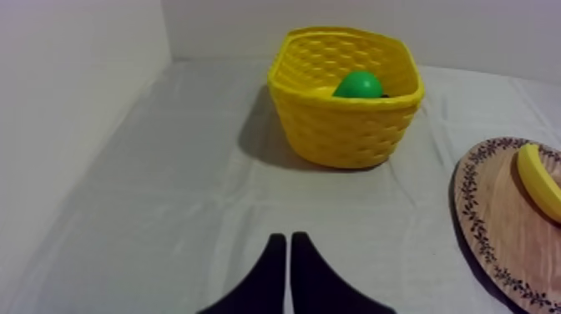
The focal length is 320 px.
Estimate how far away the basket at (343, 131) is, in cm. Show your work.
Real size ≈ 17.1 cm
Opposite edges: (268, 80), (413, 114)
Size in the image = √((413 - 268)² + (114 - 80)²) = 149 px
Depth = focal length × real size / size in the image = 320 × 17.1 / 149 = 36.7 cm
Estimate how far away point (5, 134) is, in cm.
27.0
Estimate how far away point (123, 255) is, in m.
0.320
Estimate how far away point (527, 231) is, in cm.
29.5
